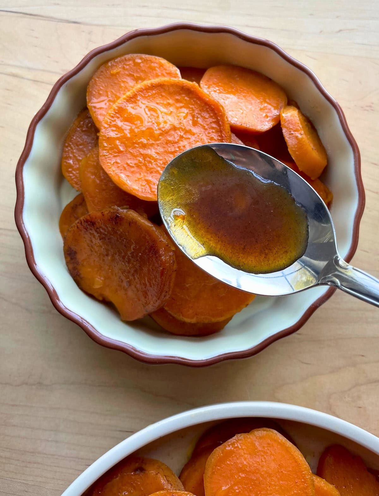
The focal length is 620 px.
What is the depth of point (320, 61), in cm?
27.7
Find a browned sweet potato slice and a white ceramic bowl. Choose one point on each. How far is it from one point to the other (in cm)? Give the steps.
Browned sweet potato slice: pixel (121, 261), depth ≈ 24.7 cm
White ceramic bowl: pixel (57, 192), depth ≈ 26.8 cm
Difference across the image ≈ 4.2 cm
Depth difference = 26.8 - 24.7 = 2.1 cm
Total distance = sqrt(difference across the image^2 + depth difference^2) = sqrt(4.2^2 + 2.1^2) = 4.7 cm
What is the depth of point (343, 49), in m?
0.28
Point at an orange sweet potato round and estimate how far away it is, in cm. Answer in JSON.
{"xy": [156, 131], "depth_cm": 24.6}
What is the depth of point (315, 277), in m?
0.23
